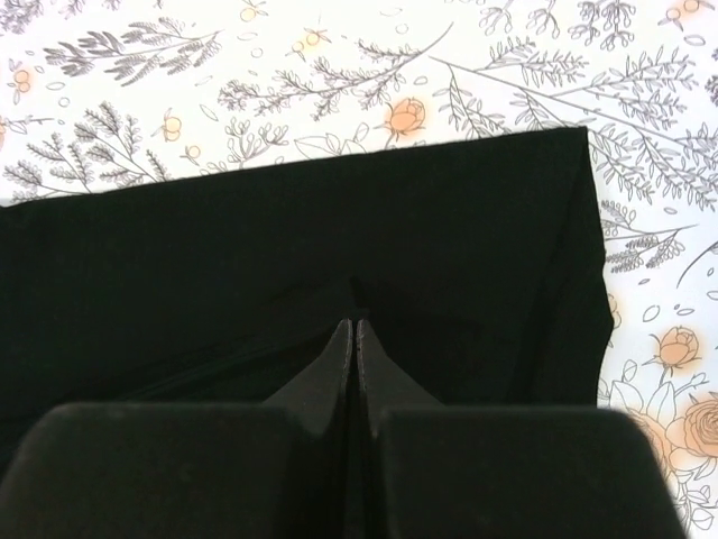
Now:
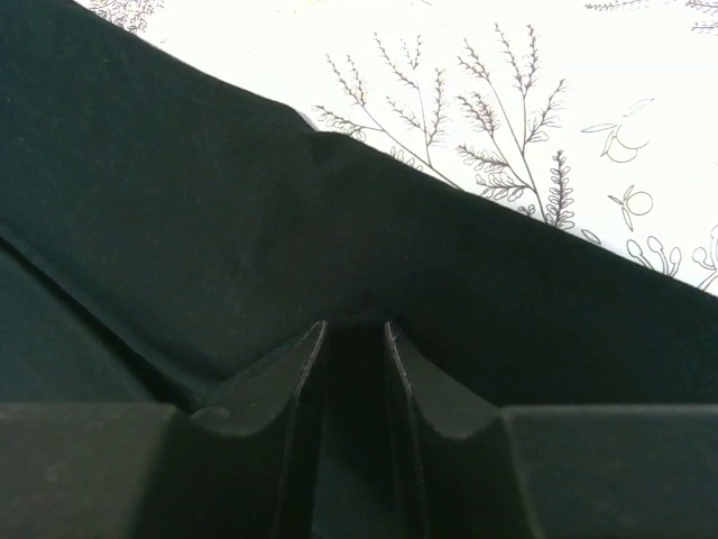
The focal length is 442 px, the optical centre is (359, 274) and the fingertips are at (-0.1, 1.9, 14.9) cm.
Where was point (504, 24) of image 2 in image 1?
[90, 110]
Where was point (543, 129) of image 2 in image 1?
[135, 145]
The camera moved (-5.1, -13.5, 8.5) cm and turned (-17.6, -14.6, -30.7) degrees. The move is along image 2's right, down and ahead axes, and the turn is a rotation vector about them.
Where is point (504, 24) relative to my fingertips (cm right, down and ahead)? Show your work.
Same point in image 1: (90, 110)
Lens distortion: small
Corrected for the turn = (90, 110) rotated by (17.6, 14.6, 30.7) degrees = (349, -147)
Shift in y = -147 - 24 = -171 px
Pixels from centre = -147 - 274 = -421 px
Depth = (focal length × move down - pixels from centre × move ahead) / shift = (442 × (-13.5) - (-421) × 8.5) / (-171) = (-5967 - (-3578.5)) / (-171) = -2388.5 / (-171) = 14.0 cm
Right of the camera = (x - centre x) × depth / focal length = (504 - 359) × 14.0 / 442 = 4.6 cm
Down from the camera = (y - centre y) × depth / focal length = (24 - 274) × 14.0 / 442 = -7.9 cm
Offset = (right, down, depth) - fingertips = (4.6, -7.9, 14.0) - (-0.1, 1.9, 14.9) = (4.7, -9.8, -0.9) cm
Between the fingers? no
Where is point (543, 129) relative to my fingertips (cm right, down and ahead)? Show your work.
Same point in image 1: (135, 145)
Lens distortion: small
Corrected for the turn = (135, 145) rotated by (17.6, 14.6, 30.7) degrees = (373, -83)
Shift in y = -83 - 129 = -212 px
Pixels from centre = -83 - 274 = -357 px
Depth = (focal length × move down - pixels from centre × move ahead) / shift = (442 × (-13.5) - (-357) × 8.5) / (-212) = (-5967 - (-3034.5)) / (-212) = -2932.5 / (-212) = 13.8 cm
Right of the camera = (x - centre x) × depth / focal length = (543 - 359) × 13.8 / 442 = 5.7 cm
Down from the camera = (y - centre y) × depth / focal length = (129 - 274) × 13.8 / 442 = -4.5 cm
Offset = (right, down, depth) - fingertips = (5.7, -4.5, 13.8) - (-0.1, 1.9, 14.9) = (5.8, -6.4, -1.1) cm
Between the fingers? no
